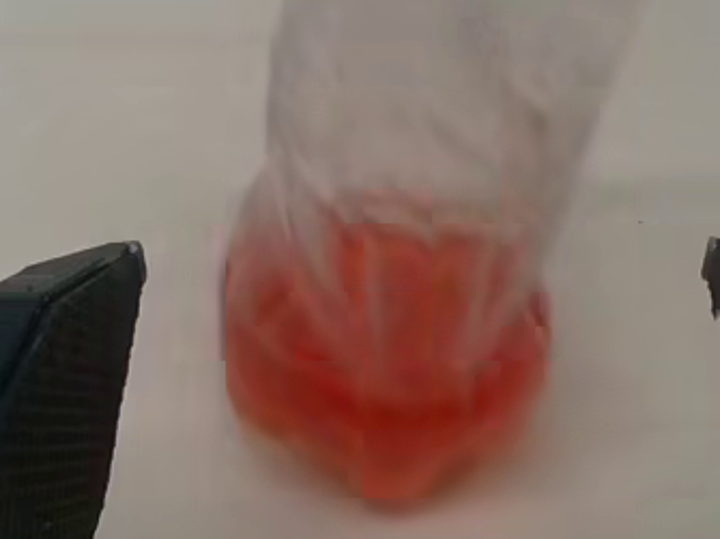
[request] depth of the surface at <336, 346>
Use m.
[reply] approximately 0.139 m
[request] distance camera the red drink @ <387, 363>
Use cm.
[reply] approximately 13.7 cm
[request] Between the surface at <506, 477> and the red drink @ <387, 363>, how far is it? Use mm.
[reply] approximately 34 mm
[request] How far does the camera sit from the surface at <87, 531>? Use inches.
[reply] approximately 3.3 in
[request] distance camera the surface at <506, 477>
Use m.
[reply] approximately 0.152 m
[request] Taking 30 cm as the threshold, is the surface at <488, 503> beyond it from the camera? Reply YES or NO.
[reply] NO
